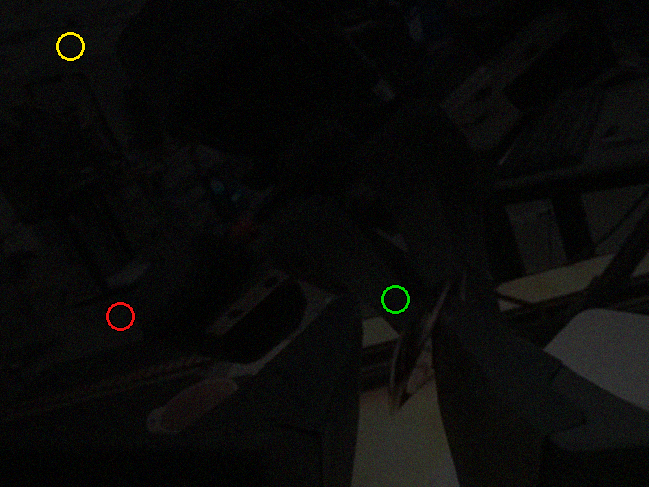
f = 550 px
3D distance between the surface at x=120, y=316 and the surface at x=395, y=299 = 419.2 centimeters.
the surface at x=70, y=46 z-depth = 456.6 centimeters.
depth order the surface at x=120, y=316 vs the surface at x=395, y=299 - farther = The surface at x=120, y=316.
